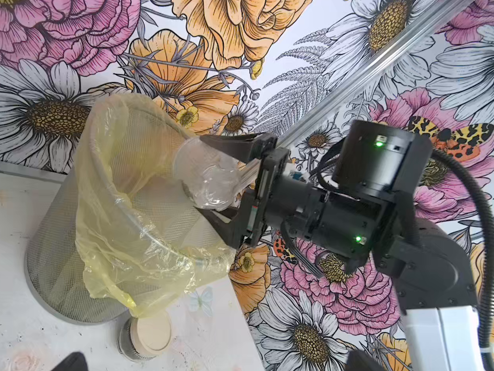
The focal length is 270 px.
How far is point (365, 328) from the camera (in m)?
0.677
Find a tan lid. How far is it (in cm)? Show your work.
Location: (150, 329)
Edges: (131, 339), (171, 330)
Size in pixels = √((171 − 131)² + (339 − 330)²) = 41 px
Real size ≈ 7.4 cm
Depth = focal length × real size ÷ size in pixels = 270 × 7.4 ÷ 41 = 48.7 cm
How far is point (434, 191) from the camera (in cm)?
62.5
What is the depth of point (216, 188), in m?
0.333
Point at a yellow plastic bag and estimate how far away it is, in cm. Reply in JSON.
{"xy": [153, 250], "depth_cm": 27.9}
